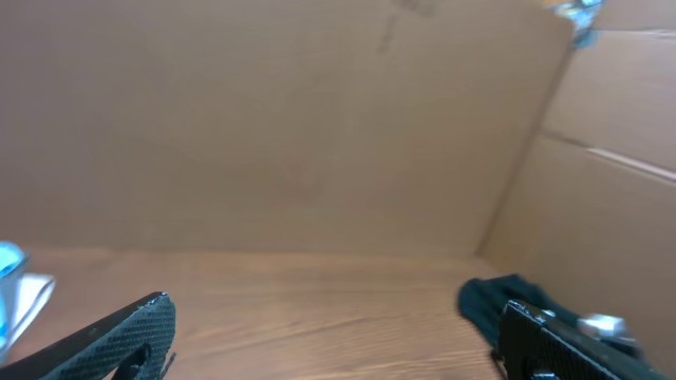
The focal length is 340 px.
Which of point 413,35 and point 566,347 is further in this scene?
point 413,35

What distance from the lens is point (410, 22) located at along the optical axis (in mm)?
748

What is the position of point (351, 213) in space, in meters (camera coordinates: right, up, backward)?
(0.030, -0.060, -0.917)

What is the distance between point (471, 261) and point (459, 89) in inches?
23.26

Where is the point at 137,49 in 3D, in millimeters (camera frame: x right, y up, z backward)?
(-341, 240, -573)

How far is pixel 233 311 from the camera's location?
0.63 m

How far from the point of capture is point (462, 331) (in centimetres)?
77.3

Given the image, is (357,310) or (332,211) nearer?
(357,310)

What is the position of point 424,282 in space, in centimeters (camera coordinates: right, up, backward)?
(23.1, -25.0, -93.8)

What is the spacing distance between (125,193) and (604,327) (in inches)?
30.95

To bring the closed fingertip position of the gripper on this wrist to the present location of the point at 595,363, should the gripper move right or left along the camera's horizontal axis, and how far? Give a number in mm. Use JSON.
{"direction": "right", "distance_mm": 47}

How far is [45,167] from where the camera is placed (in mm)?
596

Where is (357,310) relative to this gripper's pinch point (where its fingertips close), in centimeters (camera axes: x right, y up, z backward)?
(3.9, -22.5, -64.5)

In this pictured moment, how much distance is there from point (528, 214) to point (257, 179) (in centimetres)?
84.2

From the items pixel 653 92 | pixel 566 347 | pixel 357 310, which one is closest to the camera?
pixel 566 347

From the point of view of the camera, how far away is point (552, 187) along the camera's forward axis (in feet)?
3.32

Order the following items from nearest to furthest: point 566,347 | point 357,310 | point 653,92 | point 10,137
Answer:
point 566,347, point 10,137, point 357,310, point 653,92

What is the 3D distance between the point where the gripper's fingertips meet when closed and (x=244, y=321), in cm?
58.5

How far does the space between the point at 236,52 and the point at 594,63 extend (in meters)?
0.95

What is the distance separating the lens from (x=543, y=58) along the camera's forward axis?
0.95 m

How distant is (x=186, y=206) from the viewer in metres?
0.73

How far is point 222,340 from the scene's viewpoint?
563mm

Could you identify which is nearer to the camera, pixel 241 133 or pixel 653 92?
pixel 241 133

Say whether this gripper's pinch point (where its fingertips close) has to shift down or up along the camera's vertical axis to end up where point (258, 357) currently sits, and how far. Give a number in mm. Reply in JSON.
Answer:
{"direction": "down", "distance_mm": 236}

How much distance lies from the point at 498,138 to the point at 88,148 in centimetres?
101.1

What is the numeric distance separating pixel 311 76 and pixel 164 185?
373 millimetres

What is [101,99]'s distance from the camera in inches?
23.01
